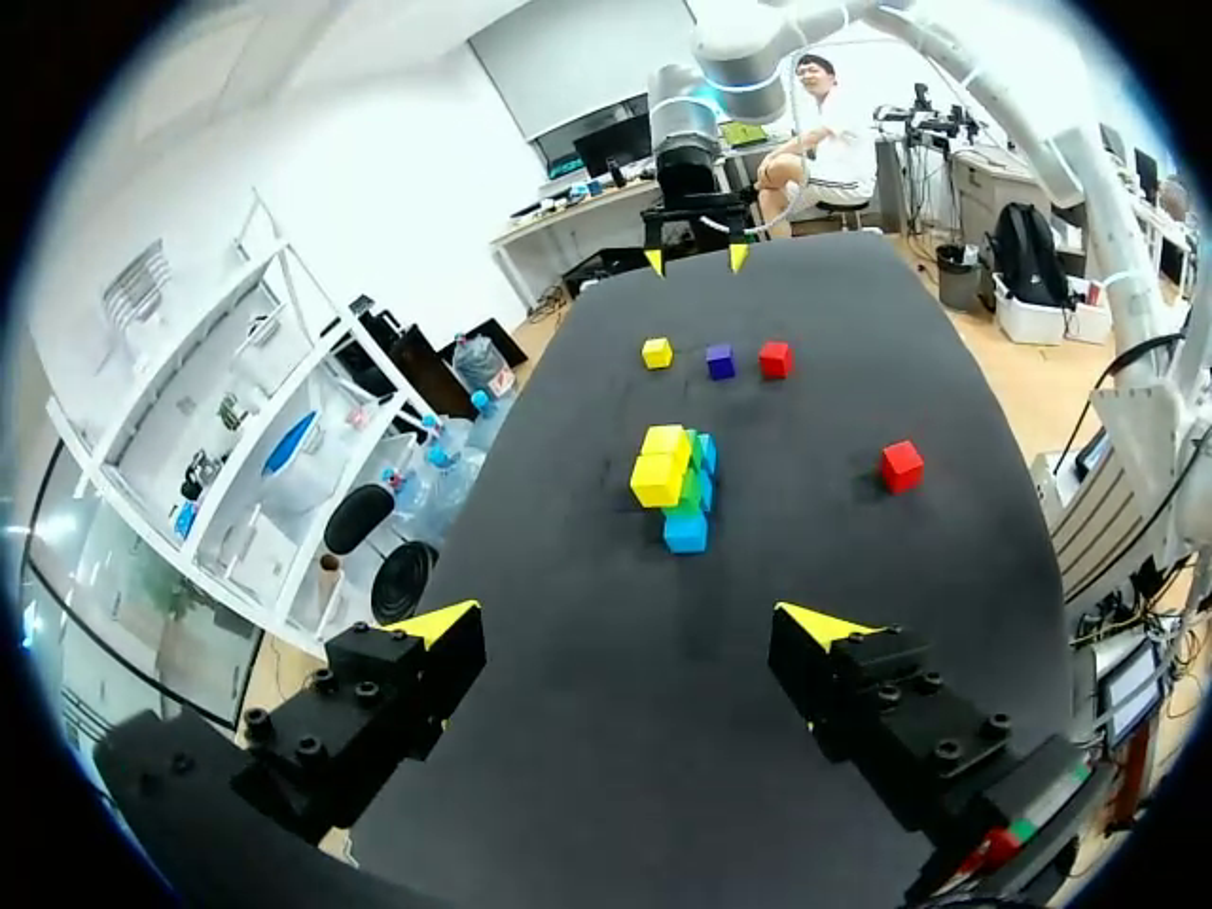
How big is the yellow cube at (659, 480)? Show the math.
Real size: about 4.0 cm
Edges: (659, 455), (659, 506)
Apparent size = 506 - 455 = 51 px
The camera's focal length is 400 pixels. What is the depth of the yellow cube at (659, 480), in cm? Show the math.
Distance = focal length * real size / apparent size = 400 * 4.0 / 51 = 31.4 cm
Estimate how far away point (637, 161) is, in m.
2.30
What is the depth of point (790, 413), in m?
0.41
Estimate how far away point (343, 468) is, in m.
1.24
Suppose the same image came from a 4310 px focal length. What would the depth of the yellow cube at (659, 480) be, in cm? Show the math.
Distance = focal length * real size / apparent size = 4310 * 4.0 / 51 = 338.0 cm
